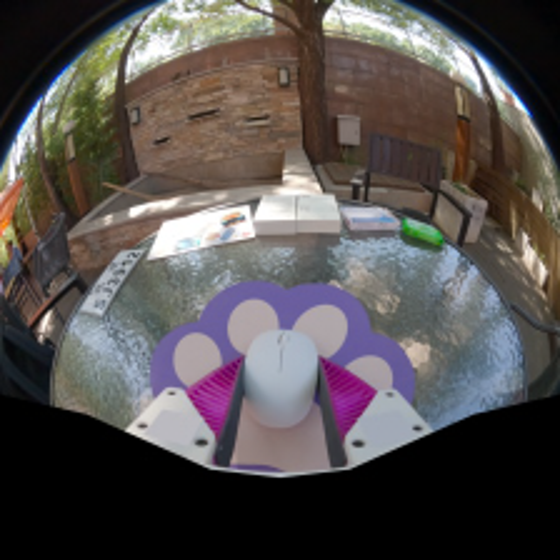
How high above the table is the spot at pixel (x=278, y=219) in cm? 2.6
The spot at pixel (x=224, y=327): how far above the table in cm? 0.0
